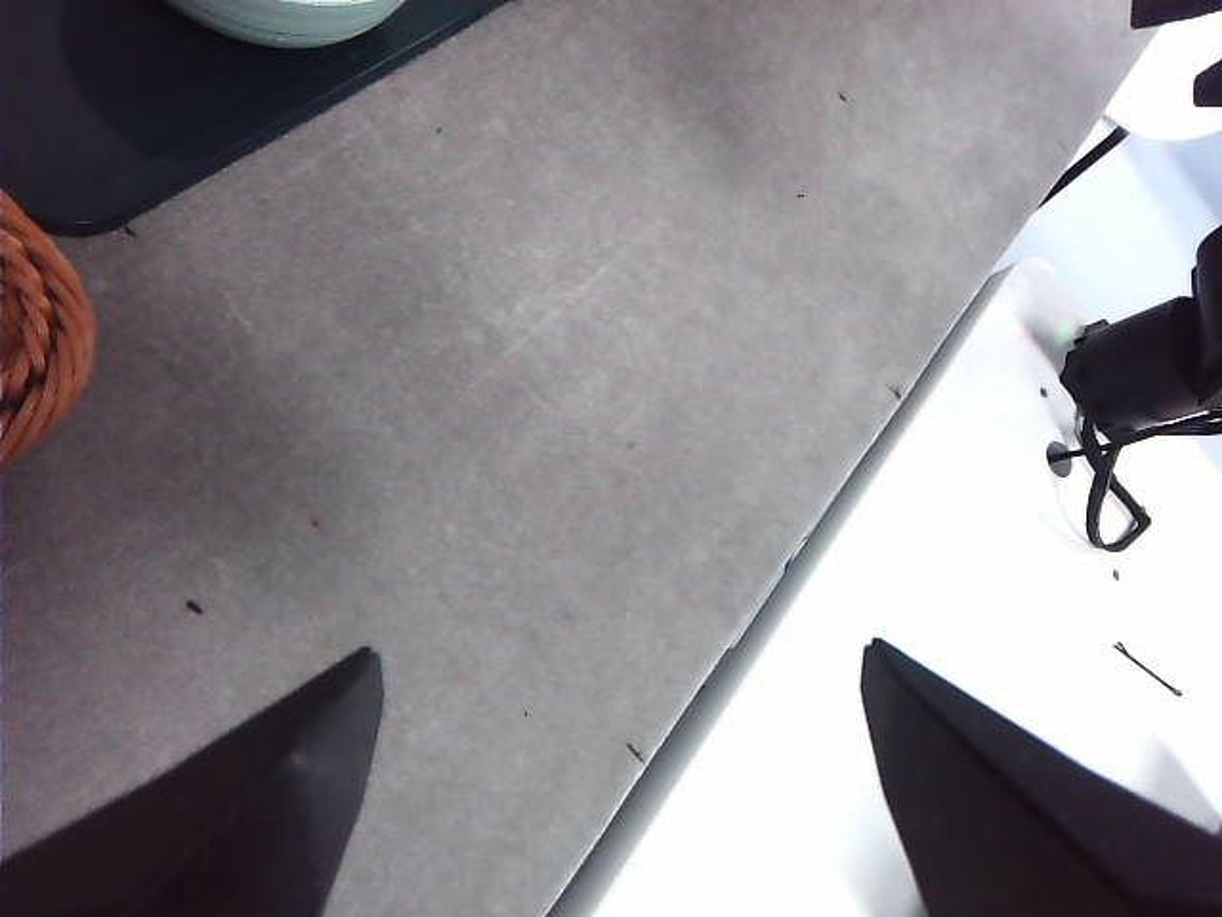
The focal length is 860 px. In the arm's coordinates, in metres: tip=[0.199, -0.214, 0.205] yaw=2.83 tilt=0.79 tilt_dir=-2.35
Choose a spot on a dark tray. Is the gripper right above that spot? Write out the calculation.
Dark tray: at (128, 100)
Spot straight below the gripper: (391, 721)
Offset right in the image ≈ -0.105 m
Offset up in the image ≈ 0.194 m
Image right, in the arm's axes = (cos(yaw), sin(yaw)) = (cos(2.83), sin(2.83)) = (-0.952, 0.307)
Image up, in the arm's axes = (-sin(yaw), cos(yaw)) = (-0.307, -0.952)
Move = offset right · image right + offset up · image up = -0.105 · (-0.952, 0.307) + 0.194 · (-0.307, -0.952) = (0.040, -0.217) m
Goal = tip + move = (0.199, -0.214) + (0.040, -0.217) = (0.239, -0.431) m
Distance to move = √(0.040² + (-0.217)²) = 0.221 m
Lined up (within 0.02 m)? 0.221 ≥ 0.02, so no
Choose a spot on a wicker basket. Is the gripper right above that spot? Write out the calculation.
Wicker basket: at (48, 329)
Spot straight below the gripper: (391, 721)
Offset right in the image ≈ -0.100 m
Offset up in the image ≈ 0.086 m
Image right, in the arm's axes = (cos(yaw), sin(yaw)) = (cos(2.83), sin(2.83)) = (-0.952, 0.307)
Image up, in the arm's axes = (-sin(yaw), cos(yaw)) = (-0.307, -0.952)
Move = offset right · image right + offset up · image up = -0.100 · (-0.952, 0.307) + 0.086 · (-0.307, -0.952) = (0.069, -0.113) m
Goal = tip + move = (0.199, -0.214) + (0.069, -0.113) = (0.268, -0.327) m
Distance to move = √(0.069² + (-0.113)²) = 0.132 m
Lined up (within 0.02 m)? 0.132 ≥ 0.02, so no
